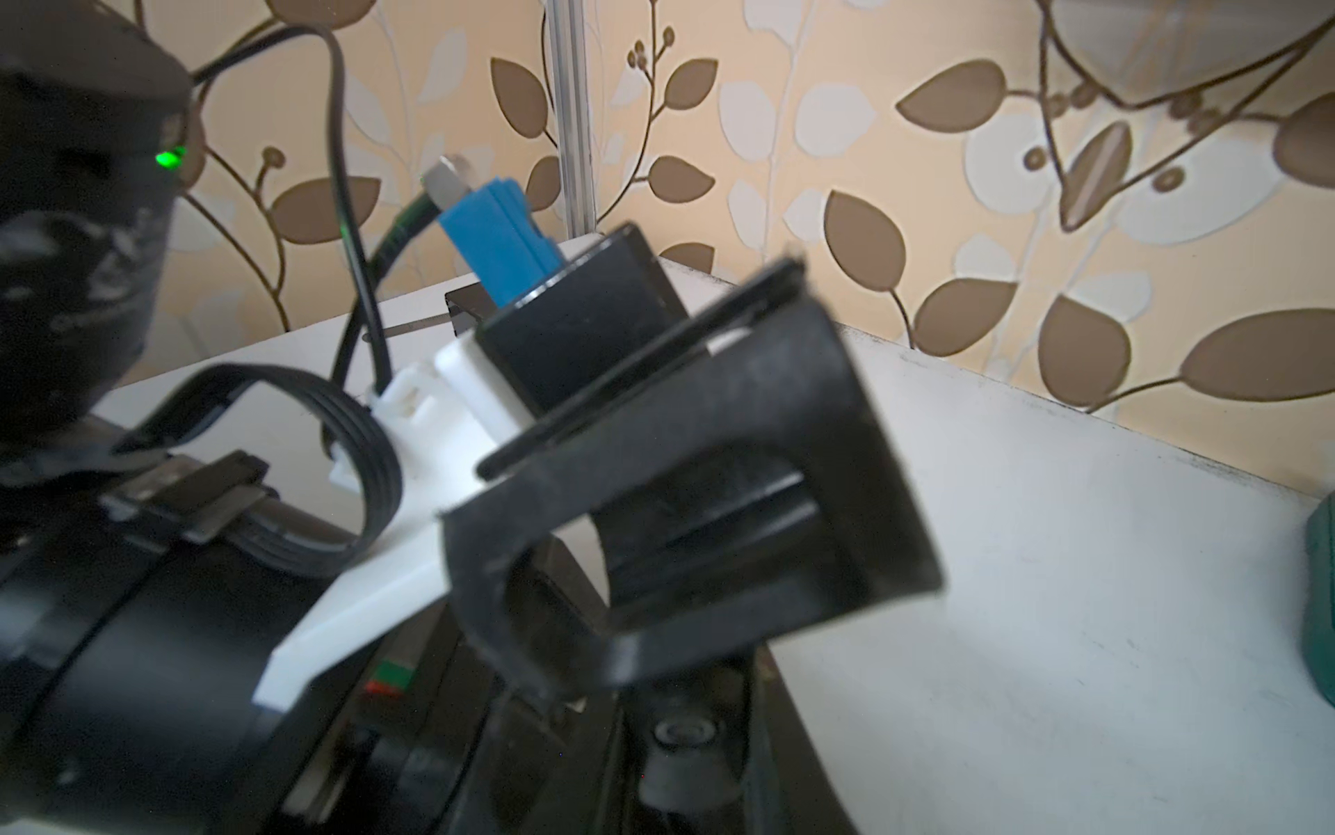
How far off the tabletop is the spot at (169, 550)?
Roughly 15.7 centimetres.
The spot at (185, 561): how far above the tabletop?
Roughly 15.6 centimetres.
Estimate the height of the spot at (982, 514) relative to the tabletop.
Roughly 0.0 centimetres.
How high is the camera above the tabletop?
Roughly 23.6 centimetres.
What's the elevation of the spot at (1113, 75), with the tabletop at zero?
Roughly 23.1 centimetres.
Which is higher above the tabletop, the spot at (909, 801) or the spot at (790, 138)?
The spot at (790, 138).
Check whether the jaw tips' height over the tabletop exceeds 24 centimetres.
No.
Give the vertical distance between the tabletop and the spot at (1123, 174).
Roughly 17.3 centimetres.
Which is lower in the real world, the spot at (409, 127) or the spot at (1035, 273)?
The spot at (1035, 273).
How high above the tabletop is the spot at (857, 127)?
Roughly 17.8 centimetres.
